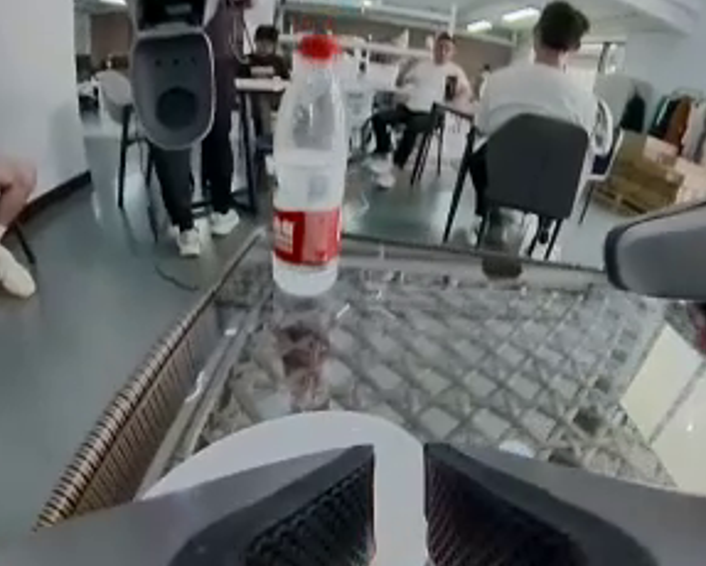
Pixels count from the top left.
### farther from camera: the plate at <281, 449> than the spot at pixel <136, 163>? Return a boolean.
False

